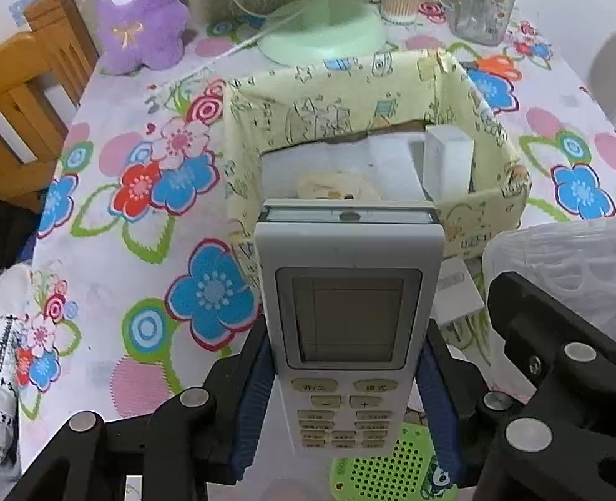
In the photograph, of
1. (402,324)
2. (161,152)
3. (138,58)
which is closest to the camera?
(402,324)

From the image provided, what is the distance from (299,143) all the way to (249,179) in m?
0.11

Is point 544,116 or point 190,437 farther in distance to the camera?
point 544,116

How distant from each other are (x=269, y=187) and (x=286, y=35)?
0.24 m

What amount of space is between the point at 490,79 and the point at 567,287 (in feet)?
1.33

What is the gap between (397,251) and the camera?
3.25 inches

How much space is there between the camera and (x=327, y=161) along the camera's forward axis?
0.35m

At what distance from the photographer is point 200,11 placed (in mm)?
491

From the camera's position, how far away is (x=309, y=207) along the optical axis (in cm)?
9.0

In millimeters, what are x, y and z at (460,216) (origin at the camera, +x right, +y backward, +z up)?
(94, -223, 20)

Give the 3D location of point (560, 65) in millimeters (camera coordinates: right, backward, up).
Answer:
(363, -420, 266)

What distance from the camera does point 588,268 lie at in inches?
4.06

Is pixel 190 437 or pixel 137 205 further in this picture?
pixel 137 205

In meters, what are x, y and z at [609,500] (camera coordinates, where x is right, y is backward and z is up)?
(0.040, -0.032, -0.036)

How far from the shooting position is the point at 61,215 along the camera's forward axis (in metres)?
0.36

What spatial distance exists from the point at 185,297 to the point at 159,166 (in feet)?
0.51

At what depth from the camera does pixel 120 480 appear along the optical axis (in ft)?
0.22

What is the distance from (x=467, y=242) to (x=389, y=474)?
177 millimetres

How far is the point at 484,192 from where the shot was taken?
21.7 centimetres

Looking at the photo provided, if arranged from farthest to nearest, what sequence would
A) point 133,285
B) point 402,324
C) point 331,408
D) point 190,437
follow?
point 133,285 > point 331,408 > point 402,324 > point 190,437

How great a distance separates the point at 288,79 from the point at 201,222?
14.8cm

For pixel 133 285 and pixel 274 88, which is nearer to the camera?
pixel 274 88

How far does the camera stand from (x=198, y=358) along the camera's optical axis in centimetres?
28.5
